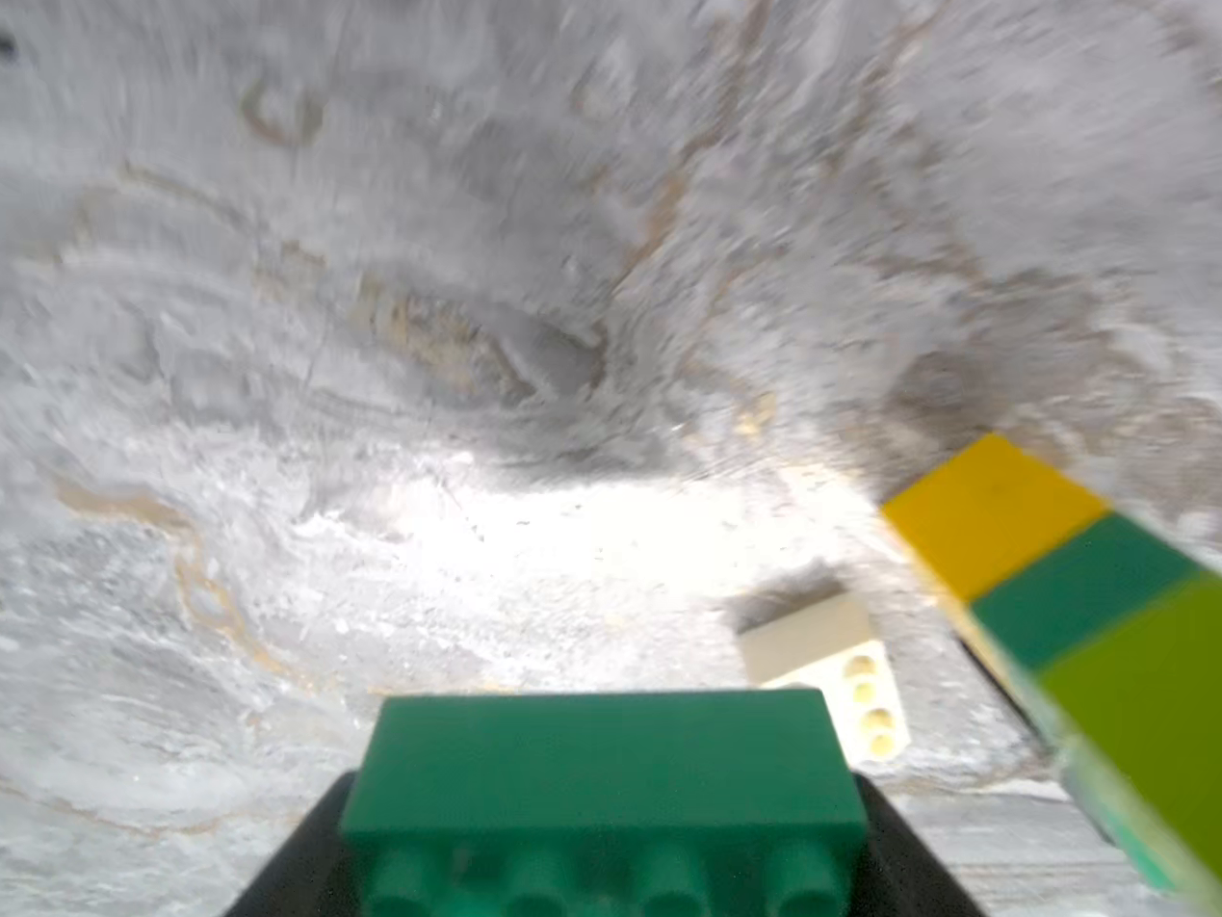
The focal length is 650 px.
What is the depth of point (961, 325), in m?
0.142
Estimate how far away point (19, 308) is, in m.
0.130
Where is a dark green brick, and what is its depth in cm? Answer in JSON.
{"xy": [1100, 577], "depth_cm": 11.0}
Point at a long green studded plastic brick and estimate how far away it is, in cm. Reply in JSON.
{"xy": [567, 833], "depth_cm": 7.4}
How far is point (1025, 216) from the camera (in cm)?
13.5
